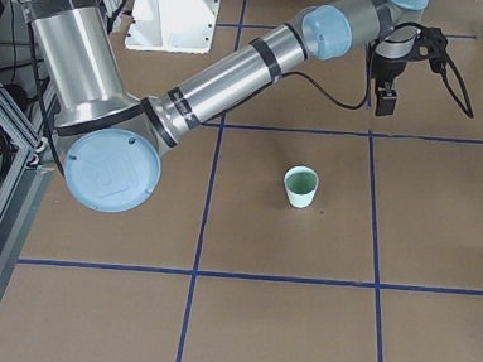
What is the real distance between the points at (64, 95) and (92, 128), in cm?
5.9
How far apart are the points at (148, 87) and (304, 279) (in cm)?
70.4
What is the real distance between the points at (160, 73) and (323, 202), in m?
0.618
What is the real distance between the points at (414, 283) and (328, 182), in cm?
30.4
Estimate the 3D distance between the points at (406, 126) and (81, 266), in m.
0.871
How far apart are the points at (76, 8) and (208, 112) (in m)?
0.273
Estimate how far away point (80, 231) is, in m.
1.078
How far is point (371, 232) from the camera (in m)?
1.077
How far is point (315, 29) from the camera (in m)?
0.675
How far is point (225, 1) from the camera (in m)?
1.547
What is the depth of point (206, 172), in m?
1.167
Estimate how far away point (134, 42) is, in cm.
141.5
